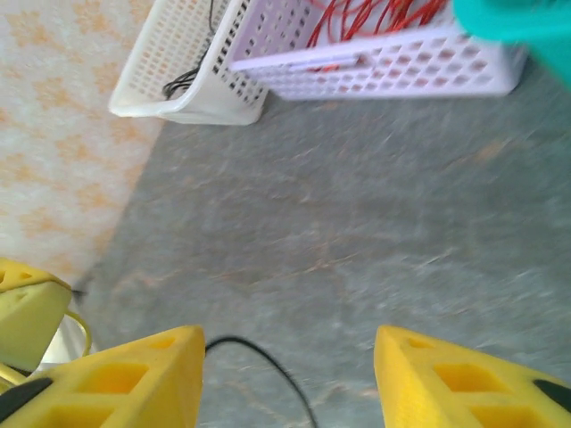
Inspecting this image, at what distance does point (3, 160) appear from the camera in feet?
1.808

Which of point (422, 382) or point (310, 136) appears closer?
point (422, 382)

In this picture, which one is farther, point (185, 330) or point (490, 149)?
point (490, 149)

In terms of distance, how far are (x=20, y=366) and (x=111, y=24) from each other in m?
0.627

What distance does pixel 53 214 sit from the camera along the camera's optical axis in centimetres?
61.5

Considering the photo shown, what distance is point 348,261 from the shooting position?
0.278 meters

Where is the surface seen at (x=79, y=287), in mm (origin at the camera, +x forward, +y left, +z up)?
(674, 408, -149)

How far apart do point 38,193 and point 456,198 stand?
25.62 inches

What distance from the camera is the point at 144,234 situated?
1.728 ft

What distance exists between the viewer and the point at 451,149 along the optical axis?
0.252 metres

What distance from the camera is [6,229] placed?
1.891 feet

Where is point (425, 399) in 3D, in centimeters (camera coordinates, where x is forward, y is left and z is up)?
(6.1, -2.4, -3.4)

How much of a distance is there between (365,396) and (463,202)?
0.481ft

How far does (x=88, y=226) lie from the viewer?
0.658 metres

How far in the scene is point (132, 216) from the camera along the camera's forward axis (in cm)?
57.6

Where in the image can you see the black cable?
(271, 359)

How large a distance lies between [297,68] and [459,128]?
0.135 metres

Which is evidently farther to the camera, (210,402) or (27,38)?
(27,38)
